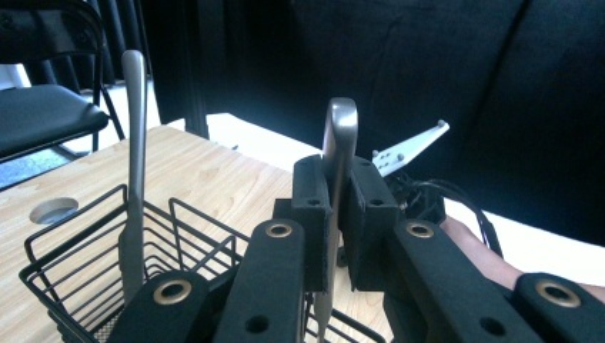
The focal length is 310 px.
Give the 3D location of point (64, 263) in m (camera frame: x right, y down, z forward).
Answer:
(-0.252, 0.097, 0.325)

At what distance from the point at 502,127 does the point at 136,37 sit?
7.446ft

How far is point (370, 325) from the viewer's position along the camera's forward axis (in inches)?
12.04

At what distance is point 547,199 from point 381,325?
1067 mm

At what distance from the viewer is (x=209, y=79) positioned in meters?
1.46

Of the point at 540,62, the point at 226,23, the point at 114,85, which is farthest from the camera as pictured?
the point at 114,85

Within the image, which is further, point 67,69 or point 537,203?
point 67,69

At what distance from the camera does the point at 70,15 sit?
76.0cm

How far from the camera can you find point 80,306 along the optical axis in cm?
26.2

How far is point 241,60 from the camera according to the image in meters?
1.43

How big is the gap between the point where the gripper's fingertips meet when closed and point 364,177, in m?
0.03

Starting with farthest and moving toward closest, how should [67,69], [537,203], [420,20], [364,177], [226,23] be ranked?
[67,69]
[226,23]
[537,203]
[420,20]
[364,177]

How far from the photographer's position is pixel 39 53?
2.455 feet

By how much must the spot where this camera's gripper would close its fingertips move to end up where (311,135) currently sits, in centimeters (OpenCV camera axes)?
(3.2, -17.5, 130.3)

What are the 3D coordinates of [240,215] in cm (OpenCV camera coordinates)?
(-8.3, 5.7, 41.2)

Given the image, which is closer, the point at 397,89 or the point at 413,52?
the point at 413,52

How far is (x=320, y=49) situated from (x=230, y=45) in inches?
18.15

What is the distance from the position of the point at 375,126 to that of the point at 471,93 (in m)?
0.35

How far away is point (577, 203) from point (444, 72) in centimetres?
62.1

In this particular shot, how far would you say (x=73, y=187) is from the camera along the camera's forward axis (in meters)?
0.42

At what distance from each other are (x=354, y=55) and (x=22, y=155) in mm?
1064

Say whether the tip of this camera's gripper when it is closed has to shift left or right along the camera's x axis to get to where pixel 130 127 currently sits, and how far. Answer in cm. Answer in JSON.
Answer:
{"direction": "left", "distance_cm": 13.6}

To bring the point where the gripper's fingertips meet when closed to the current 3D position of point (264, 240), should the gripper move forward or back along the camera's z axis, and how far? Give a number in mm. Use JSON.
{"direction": "back", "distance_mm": 45}

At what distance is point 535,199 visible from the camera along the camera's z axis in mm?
1070

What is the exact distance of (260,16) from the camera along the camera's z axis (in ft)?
4.19

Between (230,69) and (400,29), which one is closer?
(400,29)

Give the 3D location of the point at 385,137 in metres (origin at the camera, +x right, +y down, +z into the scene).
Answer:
(0.330, -0.135, 1.228)
